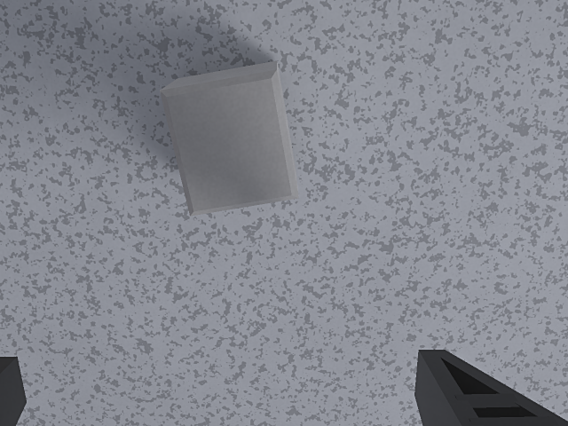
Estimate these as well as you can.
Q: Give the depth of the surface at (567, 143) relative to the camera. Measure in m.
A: 0.146 meters
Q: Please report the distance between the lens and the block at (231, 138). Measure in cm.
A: 12.0 centimeters
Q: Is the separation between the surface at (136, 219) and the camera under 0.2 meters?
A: Yes
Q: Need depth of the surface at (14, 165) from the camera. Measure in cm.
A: 14.7 centimeters
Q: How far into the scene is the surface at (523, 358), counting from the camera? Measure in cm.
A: 16.8 centimeters
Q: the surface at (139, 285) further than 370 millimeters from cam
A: No
